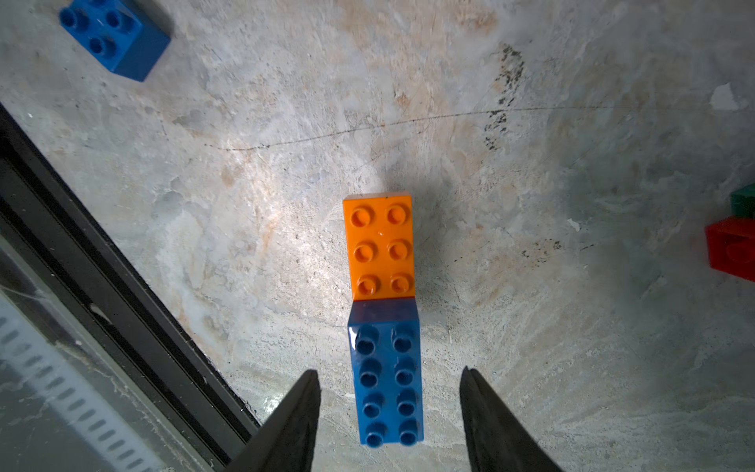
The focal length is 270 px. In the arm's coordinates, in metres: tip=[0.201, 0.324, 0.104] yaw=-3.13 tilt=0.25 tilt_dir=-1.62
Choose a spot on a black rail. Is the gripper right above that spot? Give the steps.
Black rail: at (101, 262)
Where the gripper would land: (383, 346)
Offset right in the image ≈ -0.199 m
Offset up in the image ≈ 0.010 m
Image right, in the arm's axes = (cos(yaw), sin(yaw)) = (cos(-3.13), sin(-3.13)) = (-1.000, -0.012)
Image up, in the arm's axes = (-sin(yaw), cos(yaw)) = (0.012, -1.000)
Move = offset right × image right + offset up × image up = -0.199 × (-1.000, -0.012) + 0.010 × (0.012, -1.000) = (0.199, -0.008) m
Goal = tip + move = (0.201, 0.324) + (0.199, -0.008) = (0.400, 0.316) m
Length of the move = √(0.199² + (-0.008)²) = 0.199 m
Lined up (within 0.02 m)? 0.199 ≥ 0.02, so no
